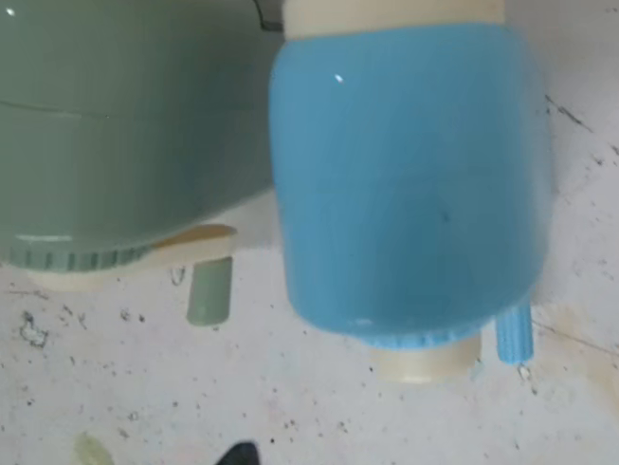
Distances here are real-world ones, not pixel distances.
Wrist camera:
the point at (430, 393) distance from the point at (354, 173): 11.9 cm
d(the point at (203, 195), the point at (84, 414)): 13.3 cm
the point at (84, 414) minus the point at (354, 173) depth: 15.3 cm
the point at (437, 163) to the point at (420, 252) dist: 1.6 cm
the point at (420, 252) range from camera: 12.2 cm
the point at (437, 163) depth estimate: 11.8 cm
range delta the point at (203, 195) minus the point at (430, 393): -4.6 cm
